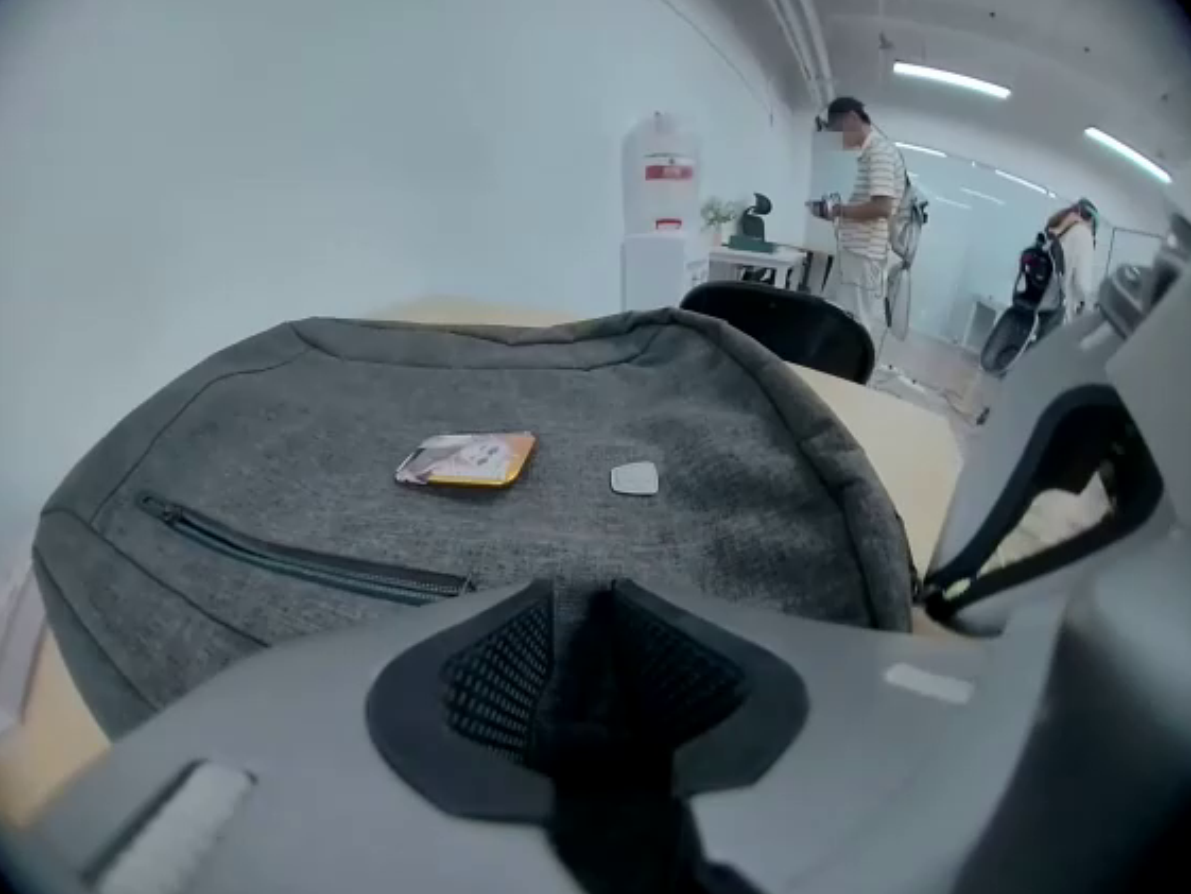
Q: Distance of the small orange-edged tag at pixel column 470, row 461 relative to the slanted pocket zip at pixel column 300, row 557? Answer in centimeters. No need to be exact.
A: They're about 8 centimeters apart.
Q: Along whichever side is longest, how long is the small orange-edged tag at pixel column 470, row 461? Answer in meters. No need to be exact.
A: Maybe 0.06 meters.
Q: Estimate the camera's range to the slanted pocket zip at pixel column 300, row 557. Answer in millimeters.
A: Roughly 85 millimeters from the viewpoint.
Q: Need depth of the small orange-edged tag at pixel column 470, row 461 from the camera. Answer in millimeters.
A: About 143 millimeters from the camera.
